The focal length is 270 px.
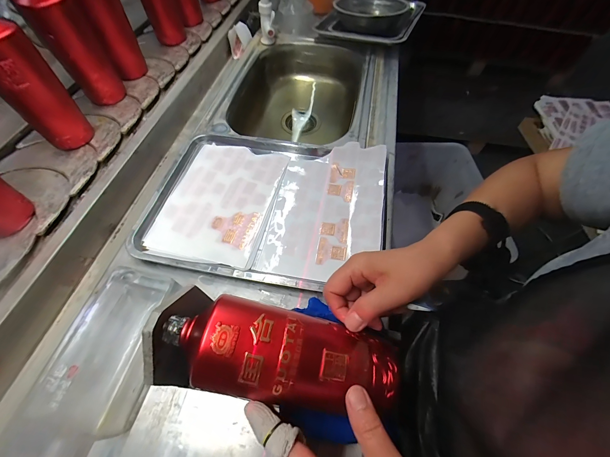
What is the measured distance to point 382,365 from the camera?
24.1cm

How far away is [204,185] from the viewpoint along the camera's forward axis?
480 mm

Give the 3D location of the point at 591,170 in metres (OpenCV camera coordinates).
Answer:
(0.273, -0.055, 0.254)

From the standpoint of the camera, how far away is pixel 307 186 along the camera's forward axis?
19.15 inches

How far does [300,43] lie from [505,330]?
0.849 metres

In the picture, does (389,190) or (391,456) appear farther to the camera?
(389,190)

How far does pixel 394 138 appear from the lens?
0.538 m

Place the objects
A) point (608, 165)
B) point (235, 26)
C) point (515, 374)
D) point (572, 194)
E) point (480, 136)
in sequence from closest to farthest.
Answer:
point (515, 374)
point (608, 165)
point (572, 194)
point (235, 26)
point (480, 136)

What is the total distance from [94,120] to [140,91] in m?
0.116

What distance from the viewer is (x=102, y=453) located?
0.976 ft

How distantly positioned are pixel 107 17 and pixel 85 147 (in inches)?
10.47

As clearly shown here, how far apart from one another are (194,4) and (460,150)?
1.103 meters

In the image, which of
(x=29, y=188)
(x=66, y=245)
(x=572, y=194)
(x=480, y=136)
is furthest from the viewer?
(x=480, y=136)

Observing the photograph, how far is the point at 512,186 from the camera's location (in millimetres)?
337

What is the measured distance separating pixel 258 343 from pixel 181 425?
0.609 feet

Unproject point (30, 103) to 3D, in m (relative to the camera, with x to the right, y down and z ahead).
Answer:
(-0.433, -0.198, 0.422)

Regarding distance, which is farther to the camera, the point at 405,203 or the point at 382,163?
the point at 405,203

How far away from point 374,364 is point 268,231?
25.7cm

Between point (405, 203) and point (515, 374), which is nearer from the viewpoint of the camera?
point (515, 374)

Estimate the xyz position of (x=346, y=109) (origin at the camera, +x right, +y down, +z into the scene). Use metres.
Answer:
(0.118, -0.343, 0.767)

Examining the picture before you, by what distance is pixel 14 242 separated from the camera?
0.391m

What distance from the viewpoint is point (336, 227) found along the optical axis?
17.14 inches

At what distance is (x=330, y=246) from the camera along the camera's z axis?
41.7 centimetres
